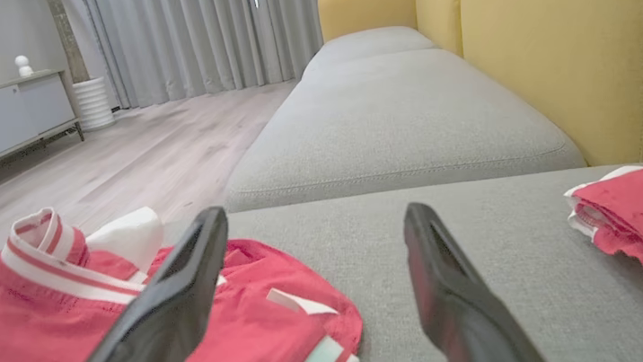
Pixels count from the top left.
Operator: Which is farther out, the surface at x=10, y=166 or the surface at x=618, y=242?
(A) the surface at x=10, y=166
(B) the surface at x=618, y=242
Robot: A
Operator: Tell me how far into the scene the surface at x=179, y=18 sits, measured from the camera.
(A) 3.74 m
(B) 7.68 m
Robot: A
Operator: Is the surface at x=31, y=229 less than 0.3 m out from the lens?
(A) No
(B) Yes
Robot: B
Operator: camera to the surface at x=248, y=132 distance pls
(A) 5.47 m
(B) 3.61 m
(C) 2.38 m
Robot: C
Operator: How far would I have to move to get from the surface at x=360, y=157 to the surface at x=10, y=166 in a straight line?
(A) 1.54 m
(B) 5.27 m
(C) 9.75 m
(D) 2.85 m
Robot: D
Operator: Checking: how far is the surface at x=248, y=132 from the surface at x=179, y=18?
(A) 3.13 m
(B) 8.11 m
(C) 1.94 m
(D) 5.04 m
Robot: C
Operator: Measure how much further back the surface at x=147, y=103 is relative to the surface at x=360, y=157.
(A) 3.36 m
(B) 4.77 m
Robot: A
